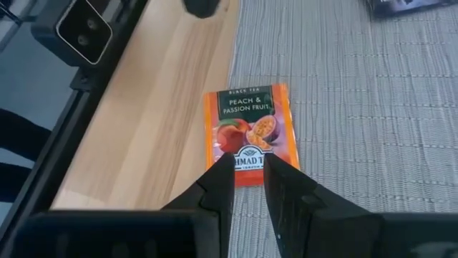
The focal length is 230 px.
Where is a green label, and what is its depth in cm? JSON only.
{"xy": [245, 103], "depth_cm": 18.3}
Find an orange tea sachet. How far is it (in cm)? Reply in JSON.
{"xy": [248, 122], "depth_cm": 17.6}
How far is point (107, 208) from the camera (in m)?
0.171
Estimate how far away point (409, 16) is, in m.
0.198
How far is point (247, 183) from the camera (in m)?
0.159
